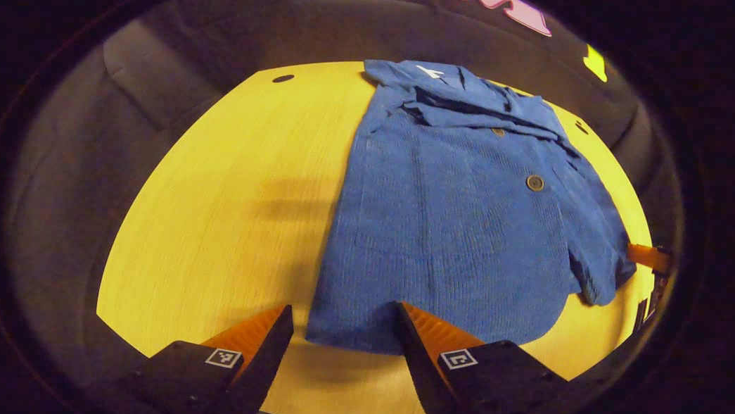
Q1. How far back from the lens is the spot at pixel column 416, row 218?
A1. roughly 18.5 cm

Q2. Report the depth value at the spot at pixel column 316, row 103.
A2. roughly 30.6 cm

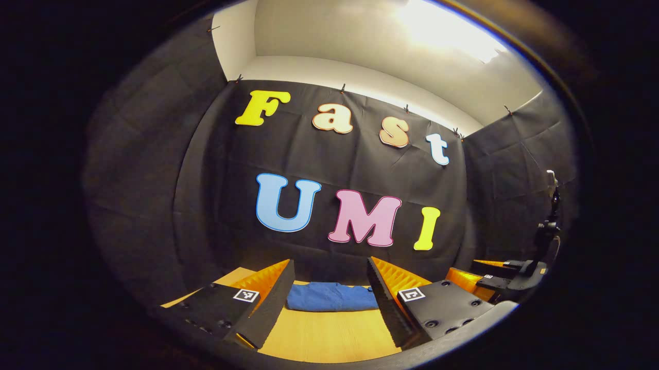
Q3. How far back from the lens is the spot at pixel column 353, row 125?
A3. roughly 89.8 cm

Q4. Report the depth value at the spot at pixel column 265, row 256.
A4. roughly 78.5 cm

